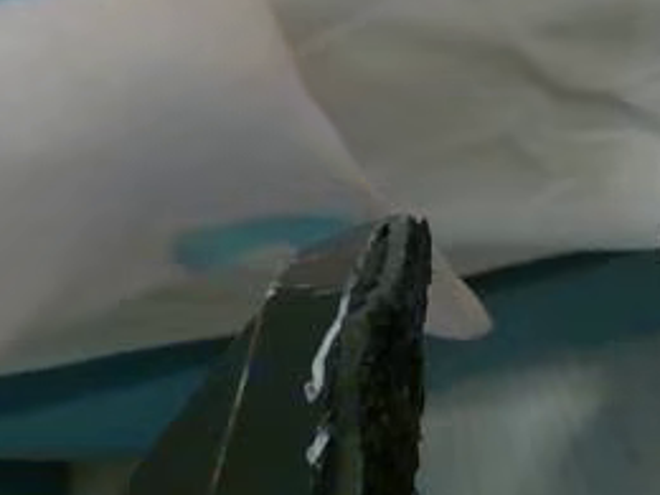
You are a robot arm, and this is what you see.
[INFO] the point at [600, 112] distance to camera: 0.271 m
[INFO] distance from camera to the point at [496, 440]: 0.612 m
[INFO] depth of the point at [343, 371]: 0.076 m
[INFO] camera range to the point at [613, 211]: 0.300 m
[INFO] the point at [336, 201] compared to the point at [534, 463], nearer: The point at [336, 201]
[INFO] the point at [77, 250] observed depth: 0.198 m
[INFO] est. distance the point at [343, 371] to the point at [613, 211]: 0.239 m
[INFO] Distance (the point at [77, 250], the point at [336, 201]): 0.051 m
